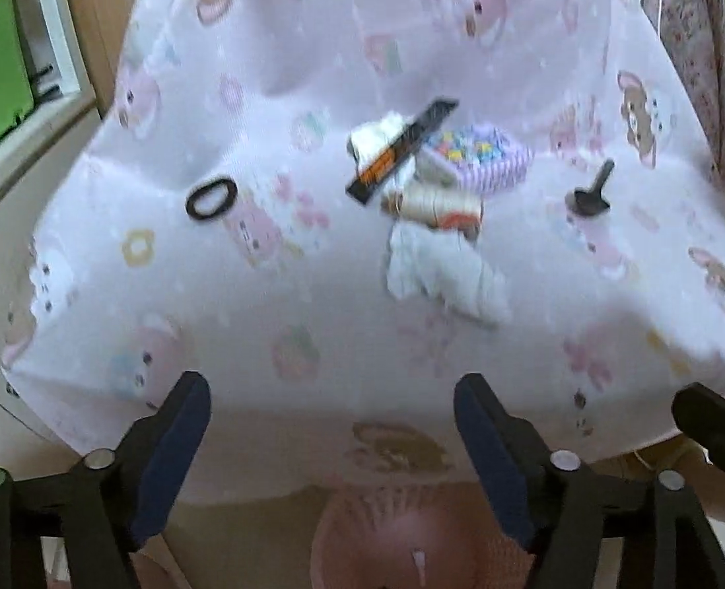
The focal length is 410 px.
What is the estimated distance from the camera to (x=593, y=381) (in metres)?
0.170

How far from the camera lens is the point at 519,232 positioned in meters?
0.240

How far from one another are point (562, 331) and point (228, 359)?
0.543 ft

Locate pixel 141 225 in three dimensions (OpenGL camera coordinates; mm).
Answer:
(-150, 46, -244)

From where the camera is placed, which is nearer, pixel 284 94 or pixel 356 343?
pixel 356 343

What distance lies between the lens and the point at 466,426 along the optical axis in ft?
0.334

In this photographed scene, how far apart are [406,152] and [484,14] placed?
0.118 meters

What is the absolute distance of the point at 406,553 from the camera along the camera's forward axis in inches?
18.33

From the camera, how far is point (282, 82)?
0.265 metres

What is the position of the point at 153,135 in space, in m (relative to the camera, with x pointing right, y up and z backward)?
(-0.141, 0.107, -0.234)

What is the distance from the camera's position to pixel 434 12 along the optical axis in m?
0.224

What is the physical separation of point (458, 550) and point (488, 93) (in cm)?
54.1

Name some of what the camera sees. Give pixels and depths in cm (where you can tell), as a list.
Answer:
- crumpled white tissue (442,276): 19.7 cm
- black spoon (591,197): 25.6 cm
- thread spool (432,207)
- purple box (485,157): 24.6 cm
- black ring (211,197)
- white scrap (419,563): 45.7 cm

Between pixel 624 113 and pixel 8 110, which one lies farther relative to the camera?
pixel 8 110

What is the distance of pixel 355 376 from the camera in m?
0.177

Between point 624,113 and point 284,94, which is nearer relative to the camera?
point 284,94

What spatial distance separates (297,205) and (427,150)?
0.307 feet

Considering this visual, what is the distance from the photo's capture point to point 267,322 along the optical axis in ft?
0.644
